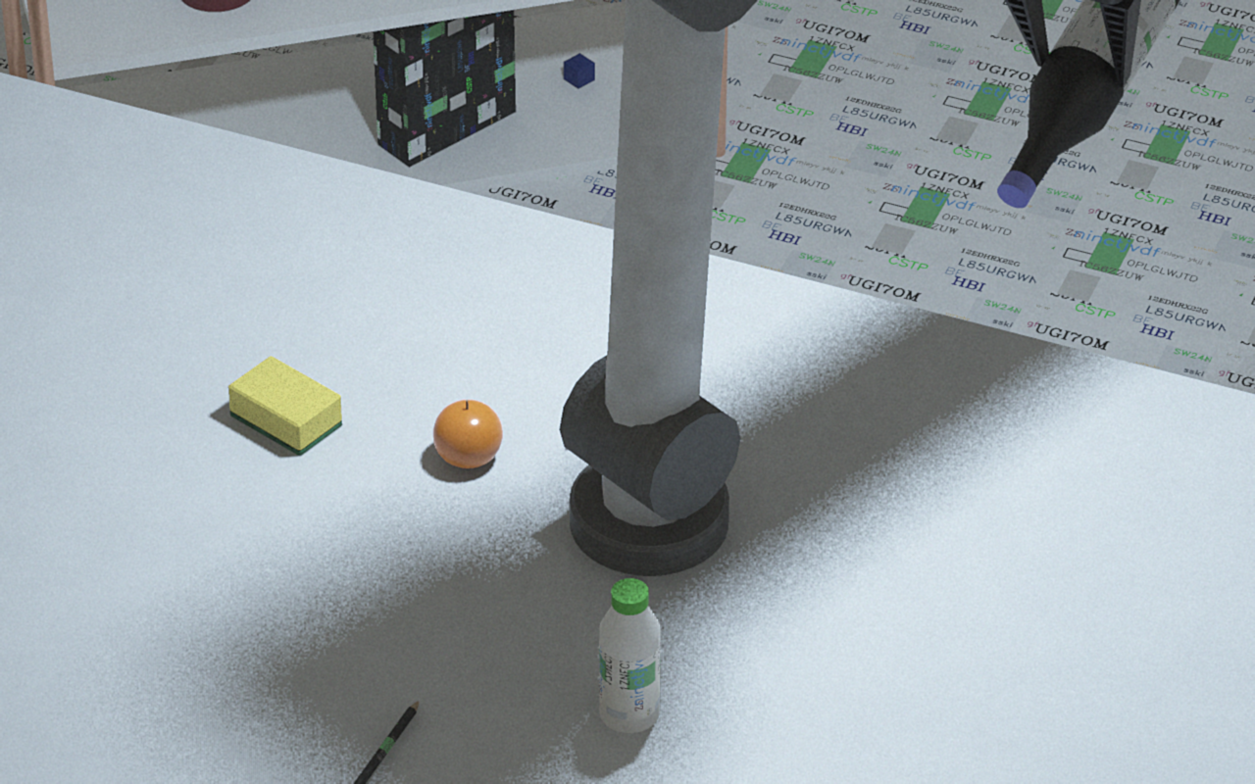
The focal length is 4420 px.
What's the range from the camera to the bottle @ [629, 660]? 358 centimeters
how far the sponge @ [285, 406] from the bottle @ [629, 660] 48 centimeters
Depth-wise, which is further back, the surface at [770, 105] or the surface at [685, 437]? The surface at [770, 105]
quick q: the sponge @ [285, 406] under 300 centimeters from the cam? No
